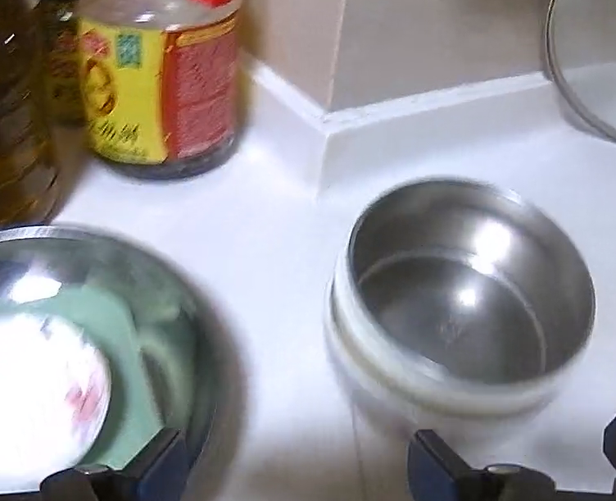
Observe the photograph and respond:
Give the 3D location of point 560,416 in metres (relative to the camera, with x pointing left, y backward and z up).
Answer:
(-0.144, -0.316, -0.092)

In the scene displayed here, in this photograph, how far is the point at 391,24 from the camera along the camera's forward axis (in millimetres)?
387

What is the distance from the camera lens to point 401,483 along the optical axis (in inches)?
10.93

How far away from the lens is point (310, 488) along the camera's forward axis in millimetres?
271

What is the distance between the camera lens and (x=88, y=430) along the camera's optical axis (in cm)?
26.1

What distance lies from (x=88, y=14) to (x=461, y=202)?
25.6cm

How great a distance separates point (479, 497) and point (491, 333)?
0.200m

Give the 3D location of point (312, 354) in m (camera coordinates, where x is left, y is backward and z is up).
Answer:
(-0.002, -0.330, -0.057)

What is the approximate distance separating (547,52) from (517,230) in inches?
11.34

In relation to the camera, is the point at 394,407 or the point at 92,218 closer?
the point at 394,407

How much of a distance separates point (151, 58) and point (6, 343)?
0.190 metres

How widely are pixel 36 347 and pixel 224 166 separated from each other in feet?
0.686

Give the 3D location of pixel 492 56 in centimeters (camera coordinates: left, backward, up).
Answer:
(-15.2, -47.0, 16.2)

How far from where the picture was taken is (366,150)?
0.430 m

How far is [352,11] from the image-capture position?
1.188 feet

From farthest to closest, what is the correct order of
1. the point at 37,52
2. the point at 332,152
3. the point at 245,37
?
the point at 245,37
the point at 332,152
the point at 37,52

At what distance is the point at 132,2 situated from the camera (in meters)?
0.343

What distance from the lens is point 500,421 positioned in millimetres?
230

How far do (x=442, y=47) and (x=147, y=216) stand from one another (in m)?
0.246

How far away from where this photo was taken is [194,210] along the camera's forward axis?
1.339ft

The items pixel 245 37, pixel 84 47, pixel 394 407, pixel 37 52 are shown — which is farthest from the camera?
pixel 245 37

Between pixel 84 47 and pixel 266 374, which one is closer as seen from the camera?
pixel 266 374
